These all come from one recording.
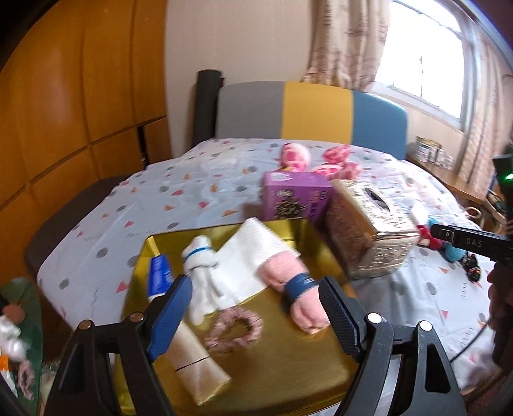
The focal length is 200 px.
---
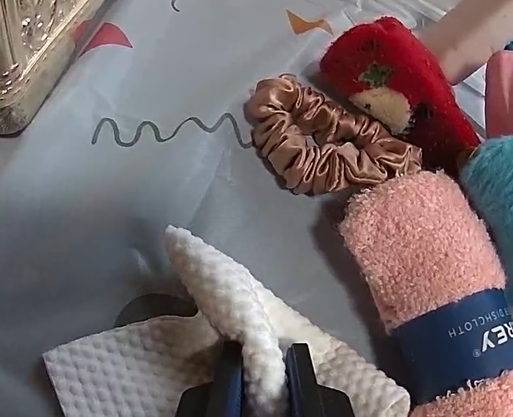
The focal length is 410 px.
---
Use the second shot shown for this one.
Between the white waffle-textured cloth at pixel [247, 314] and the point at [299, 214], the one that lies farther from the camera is the point at [299, 214].
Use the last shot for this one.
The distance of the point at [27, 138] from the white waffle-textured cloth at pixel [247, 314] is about 11cm.
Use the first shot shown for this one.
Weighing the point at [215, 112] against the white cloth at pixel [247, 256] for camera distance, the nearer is the white cloth at pixel [247, 256].
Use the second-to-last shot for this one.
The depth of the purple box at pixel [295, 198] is 33cm.
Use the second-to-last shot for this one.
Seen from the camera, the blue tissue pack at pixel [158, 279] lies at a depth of 22cm.
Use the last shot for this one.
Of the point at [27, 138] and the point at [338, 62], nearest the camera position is the point at [27, 138].
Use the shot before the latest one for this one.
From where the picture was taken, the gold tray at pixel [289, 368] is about 18cm away.
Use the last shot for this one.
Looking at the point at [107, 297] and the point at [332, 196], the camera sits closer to the point at [107, 297].
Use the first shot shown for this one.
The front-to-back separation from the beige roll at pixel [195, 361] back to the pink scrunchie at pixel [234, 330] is 6cm.
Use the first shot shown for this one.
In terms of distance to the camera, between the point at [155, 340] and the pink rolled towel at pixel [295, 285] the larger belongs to the pink rolled towel at pixel [295, 285].
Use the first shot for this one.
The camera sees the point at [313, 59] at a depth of 86cm.
